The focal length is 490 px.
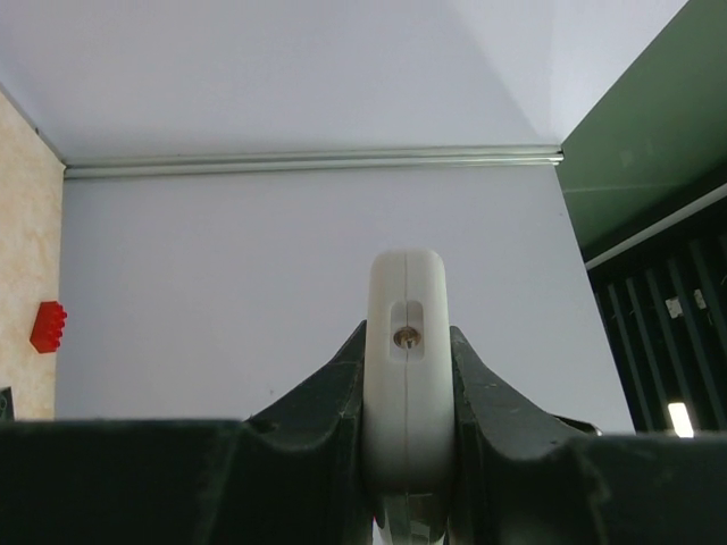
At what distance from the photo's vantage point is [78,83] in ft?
2.323

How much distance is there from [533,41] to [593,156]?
127.9 cm

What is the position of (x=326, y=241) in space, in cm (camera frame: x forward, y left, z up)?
(91.7, 6.6, 5.8)

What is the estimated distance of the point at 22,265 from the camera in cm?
66.6

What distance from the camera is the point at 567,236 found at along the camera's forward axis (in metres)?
0.993

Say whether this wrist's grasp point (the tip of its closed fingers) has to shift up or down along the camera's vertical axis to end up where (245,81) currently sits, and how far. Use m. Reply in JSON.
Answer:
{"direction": "up", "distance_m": 0.304}

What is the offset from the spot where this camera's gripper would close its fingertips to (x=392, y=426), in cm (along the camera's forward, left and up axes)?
(-6.1, 0.9, -0.8)

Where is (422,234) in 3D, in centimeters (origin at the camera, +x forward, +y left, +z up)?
(94.8, -11.5, 7.4)

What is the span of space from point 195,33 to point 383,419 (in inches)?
27.01

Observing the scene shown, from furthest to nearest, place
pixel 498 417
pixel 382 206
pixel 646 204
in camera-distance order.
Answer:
pixel 646 204 > pixel 382 206 > pixel 498 417

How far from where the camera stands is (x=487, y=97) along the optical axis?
2.773ft

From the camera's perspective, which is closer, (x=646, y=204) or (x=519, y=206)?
(x=519, y=206)

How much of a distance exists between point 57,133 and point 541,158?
889 mm

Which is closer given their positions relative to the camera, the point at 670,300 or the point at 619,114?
the point at 619,114

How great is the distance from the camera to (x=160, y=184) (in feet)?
2.989

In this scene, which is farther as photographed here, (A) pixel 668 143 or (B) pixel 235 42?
(A) pixel 668 143

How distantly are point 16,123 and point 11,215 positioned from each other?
133 mm

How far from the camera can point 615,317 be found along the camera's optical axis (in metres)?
2.568

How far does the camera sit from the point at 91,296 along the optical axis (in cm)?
82.9

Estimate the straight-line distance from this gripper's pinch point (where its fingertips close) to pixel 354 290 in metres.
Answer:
0.745

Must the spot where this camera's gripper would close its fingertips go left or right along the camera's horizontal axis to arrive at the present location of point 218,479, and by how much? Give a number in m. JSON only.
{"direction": "left", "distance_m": 0.024}

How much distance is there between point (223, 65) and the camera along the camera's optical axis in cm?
70.6

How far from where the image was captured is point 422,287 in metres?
0.104

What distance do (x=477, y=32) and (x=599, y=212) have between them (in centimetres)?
185.0

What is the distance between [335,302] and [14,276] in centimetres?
45.3

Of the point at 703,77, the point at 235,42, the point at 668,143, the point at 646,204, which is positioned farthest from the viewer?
the point at 646,204

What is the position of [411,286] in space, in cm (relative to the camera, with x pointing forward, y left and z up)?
(10.5, -1.1, -0.3)
